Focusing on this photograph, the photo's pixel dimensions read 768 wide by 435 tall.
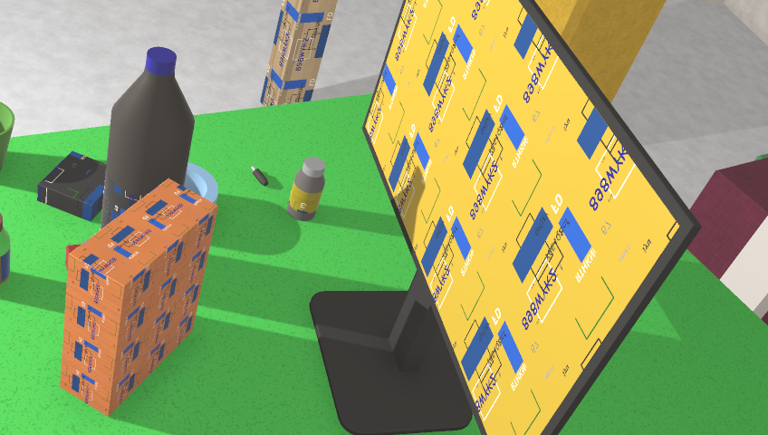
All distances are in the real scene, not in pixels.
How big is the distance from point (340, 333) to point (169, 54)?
402mm

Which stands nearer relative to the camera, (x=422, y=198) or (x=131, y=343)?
(x=131, y=343)

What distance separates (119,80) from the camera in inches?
110.52

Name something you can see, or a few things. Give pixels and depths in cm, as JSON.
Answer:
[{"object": "bottle", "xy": [307, 189], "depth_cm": 119.8}]

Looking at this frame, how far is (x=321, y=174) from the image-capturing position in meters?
1.20

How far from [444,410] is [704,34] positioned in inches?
158.34

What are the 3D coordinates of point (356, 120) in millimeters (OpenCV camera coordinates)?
(-47, -166, 1466)

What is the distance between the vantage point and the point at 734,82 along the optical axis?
4.17 meters

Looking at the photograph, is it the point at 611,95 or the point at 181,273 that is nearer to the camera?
the point at 181,273

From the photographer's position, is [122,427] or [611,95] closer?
[122,427]

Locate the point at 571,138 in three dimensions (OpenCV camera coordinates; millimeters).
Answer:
(156, -66, 714)

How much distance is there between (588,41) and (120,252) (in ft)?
7.86

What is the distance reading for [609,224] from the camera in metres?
0.66

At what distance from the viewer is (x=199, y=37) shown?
10.286 feet

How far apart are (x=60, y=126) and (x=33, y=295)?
1.69 m

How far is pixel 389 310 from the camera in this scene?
1136 millimetres

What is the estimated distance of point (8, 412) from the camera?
2.909 ft

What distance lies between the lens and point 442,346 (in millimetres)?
1113
